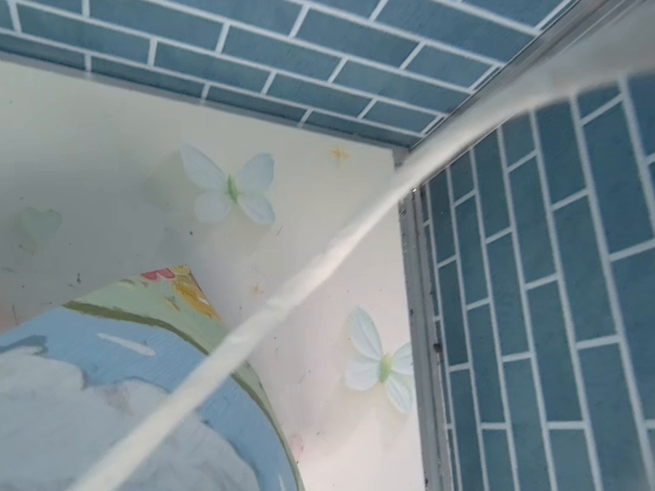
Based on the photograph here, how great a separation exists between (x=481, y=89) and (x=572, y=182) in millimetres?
124

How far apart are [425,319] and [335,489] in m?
0.220

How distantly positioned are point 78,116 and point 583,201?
504mm

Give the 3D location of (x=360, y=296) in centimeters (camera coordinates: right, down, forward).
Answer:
(3.3, 5.6, 51.5)

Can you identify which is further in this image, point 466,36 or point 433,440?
point 433,440

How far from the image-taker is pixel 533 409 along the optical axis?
1.548 feet

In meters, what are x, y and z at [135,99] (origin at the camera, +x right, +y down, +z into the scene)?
(-0.209, -0.147, 0.458)

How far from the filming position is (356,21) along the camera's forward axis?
1.365 feet

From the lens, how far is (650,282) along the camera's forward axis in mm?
412

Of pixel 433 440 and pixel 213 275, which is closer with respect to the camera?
pixel 213 275

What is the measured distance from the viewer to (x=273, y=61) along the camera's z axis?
17.64 inches

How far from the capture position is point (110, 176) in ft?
1.360

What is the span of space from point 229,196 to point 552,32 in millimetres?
321

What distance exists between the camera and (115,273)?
0.386 meters

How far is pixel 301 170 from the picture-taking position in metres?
0.535

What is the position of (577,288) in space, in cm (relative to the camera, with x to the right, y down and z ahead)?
(22.9, 4.0, 46.3)

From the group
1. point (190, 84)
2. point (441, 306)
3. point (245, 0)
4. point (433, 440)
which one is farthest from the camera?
point (441, 306)

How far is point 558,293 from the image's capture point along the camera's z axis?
1.573ft

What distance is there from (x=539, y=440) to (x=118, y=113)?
523mm

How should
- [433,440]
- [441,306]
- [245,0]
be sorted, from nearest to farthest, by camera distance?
[245,0] → [433,440] → [441,306]

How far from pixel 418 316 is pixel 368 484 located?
19.2 cm

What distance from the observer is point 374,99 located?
500mm

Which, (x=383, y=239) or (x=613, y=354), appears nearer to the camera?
(x=613, y=354)
